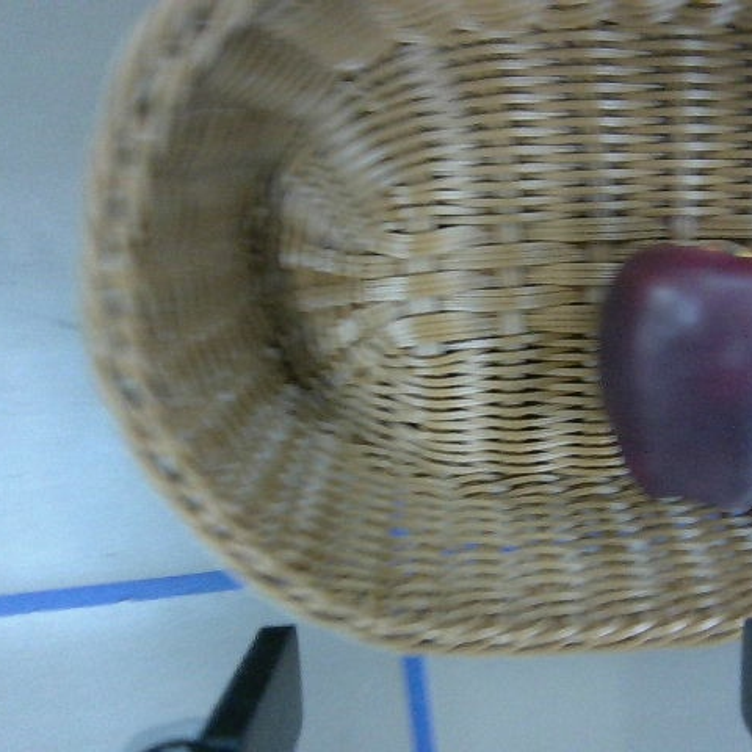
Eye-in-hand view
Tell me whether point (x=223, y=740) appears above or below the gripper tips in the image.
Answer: Point (x=223, y=740) appears below the gripper tips in the image.
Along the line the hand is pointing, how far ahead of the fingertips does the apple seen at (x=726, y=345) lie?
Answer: Looks like 71mm.
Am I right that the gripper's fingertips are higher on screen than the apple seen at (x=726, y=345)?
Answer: No.
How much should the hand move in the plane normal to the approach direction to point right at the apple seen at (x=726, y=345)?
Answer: You'd move 69mm to the right and 60mm up.
